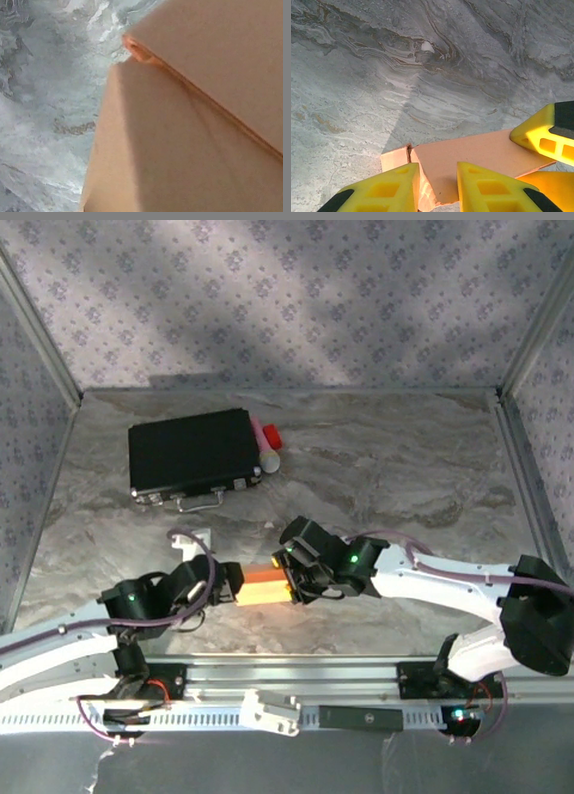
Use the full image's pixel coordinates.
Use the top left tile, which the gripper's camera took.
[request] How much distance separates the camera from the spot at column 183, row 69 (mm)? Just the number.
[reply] 64
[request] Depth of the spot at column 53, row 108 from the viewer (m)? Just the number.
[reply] 0.33
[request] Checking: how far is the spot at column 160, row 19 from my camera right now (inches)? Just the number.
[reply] 3
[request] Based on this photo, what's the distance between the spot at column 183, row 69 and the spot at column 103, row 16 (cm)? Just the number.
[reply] 16
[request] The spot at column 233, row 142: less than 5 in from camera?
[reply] Yes
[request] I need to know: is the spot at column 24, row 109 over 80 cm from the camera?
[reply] No
